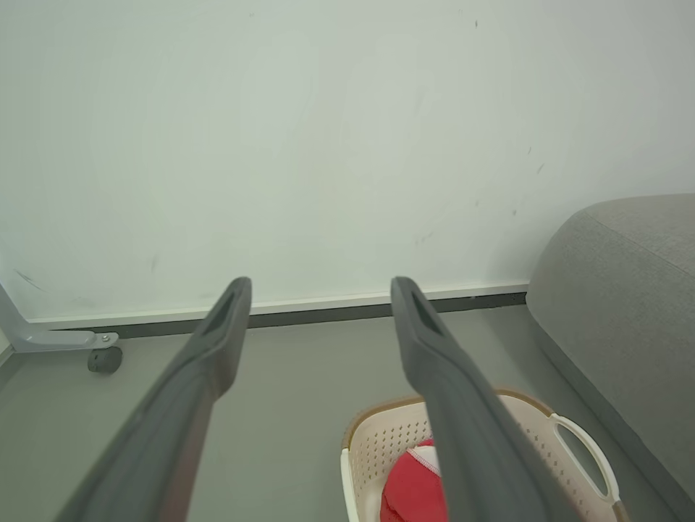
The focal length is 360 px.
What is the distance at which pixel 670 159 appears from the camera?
77.0 cm

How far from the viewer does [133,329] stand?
73.3 cm

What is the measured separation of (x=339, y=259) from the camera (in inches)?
29.62

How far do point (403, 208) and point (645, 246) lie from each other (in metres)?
0.383

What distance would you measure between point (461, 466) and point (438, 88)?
0.666m

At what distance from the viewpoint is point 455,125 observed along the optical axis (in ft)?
2.169

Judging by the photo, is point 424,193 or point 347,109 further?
point 424,193

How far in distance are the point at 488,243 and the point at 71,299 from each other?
2.974 ft

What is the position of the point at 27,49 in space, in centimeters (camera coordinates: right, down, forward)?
(-48.4, -32.3, 48.3)

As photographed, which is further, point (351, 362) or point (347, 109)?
point (351, 362)

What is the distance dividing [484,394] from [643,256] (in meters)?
0.587

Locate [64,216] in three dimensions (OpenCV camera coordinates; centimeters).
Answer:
(-52.6, -8.5, 60.6)

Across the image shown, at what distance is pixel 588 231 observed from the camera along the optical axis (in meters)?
0.598

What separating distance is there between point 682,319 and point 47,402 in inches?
40.14

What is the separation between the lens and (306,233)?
71.0cm

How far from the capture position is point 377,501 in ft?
1.645

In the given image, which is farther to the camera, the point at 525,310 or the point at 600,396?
the point at 525,310

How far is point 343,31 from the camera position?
1.833 feet

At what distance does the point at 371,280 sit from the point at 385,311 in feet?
0.320

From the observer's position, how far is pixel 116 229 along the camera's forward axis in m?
0.635

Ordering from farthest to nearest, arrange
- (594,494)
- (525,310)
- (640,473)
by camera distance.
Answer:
(525,310), (640,473), (594,494)

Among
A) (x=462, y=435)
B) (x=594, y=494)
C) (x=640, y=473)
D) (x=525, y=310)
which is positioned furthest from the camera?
(x=525, y=310)

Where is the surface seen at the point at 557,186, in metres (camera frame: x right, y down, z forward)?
(0.434, -0.154, 0.756)
